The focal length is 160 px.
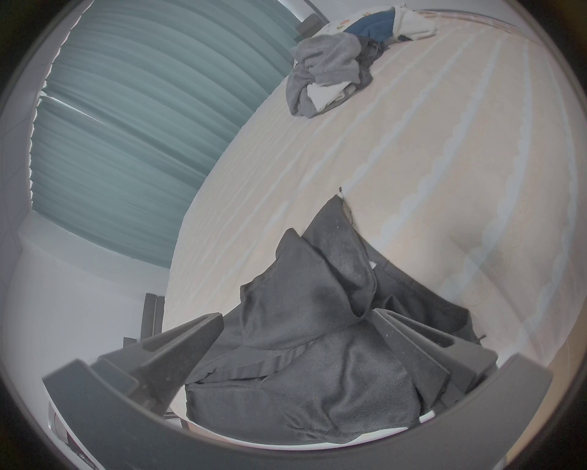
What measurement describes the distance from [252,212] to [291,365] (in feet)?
0.94

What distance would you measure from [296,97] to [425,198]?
1.288 ft

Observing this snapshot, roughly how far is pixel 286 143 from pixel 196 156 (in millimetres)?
1382

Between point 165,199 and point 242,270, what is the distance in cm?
176.3

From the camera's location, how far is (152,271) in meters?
1.84

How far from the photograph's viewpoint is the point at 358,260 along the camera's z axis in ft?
0.49

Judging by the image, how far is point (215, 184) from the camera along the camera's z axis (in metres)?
0.78

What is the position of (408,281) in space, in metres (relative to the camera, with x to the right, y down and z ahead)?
(0.097, 0.039, 0.112)

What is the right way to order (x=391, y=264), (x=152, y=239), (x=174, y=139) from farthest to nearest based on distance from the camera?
(x=152, y=239) → (x=174, y=139) → (x=391, y=264)

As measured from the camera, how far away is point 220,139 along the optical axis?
124.7 cm

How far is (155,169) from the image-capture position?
116.5cm

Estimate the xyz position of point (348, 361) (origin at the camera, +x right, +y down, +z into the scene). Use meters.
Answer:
(0.047, 0.107, 0.108)

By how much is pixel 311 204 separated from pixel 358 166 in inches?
3.22

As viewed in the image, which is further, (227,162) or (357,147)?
(227,162)

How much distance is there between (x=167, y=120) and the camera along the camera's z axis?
0.94 metres

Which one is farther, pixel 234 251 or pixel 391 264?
pixel 234 251

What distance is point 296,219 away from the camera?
234 millimetres

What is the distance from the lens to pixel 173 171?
1.25 m

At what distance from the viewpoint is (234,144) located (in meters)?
0.89

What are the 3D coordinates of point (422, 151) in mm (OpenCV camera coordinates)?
(145, -94, 134)

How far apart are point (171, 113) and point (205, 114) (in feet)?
1.01

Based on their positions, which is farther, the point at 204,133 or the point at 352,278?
the point at 204,133

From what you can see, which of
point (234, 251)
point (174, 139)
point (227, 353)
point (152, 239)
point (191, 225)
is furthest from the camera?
point (152, 239)
